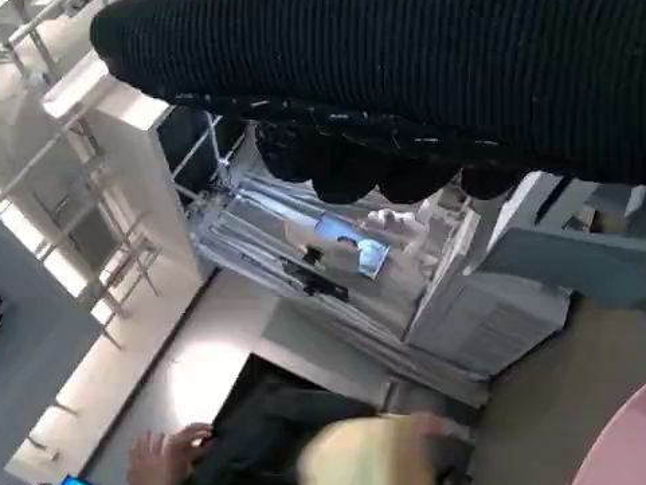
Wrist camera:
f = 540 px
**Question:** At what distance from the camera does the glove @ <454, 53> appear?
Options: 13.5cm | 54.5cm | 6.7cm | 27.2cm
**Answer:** 6.7cm

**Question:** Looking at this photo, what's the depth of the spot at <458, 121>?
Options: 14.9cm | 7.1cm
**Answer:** 7.1cm

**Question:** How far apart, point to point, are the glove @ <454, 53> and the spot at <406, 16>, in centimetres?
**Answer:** 0.8cm

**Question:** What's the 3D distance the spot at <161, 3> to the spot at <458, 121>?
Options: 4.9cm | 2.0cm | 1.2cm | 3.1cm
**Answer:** 4.9cm

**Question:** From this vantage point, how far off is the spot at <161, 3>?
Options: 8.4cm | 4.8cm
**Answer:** 8.4cm

